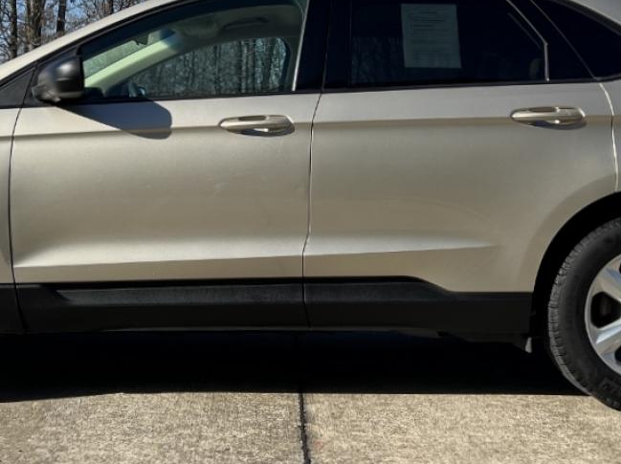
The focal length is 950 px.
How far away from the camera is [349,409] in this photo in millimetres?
4029

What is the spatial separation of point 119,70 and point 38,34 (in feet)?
102

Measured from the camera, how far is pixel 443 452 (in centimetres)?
357

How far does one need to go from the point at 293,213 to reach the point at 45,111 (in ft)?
3.55

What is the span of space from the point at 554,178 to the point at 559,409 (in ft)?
3.23

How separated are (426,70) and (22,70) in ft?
5.47

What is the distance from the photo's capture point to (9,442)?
3553 millimetres

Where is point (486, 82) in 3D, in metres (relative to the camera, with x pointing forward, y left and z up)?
(3.91, -0.72, 0.62)

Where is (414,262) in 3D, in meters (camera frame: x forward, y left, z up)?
(3.88, -0.42, -0.12)

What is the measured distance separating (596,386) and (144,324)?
183cm

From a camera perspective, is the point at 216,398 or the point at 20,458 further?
the point at 216,398

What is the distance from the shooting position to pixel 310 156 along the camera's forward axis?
3.78m

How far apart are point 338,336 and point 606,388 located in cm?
173

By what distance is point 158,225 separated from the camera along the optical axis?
3774mm

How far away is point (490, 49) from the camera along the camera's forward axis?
3.97m

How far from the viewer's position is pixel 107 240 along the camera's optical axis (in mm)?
3782

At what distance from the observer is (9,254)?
12.4 ft

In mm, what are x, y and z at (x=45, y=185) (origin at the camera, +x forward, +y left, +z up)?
(3737, 1054, 187)

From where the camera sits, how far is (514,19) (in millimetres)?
4015
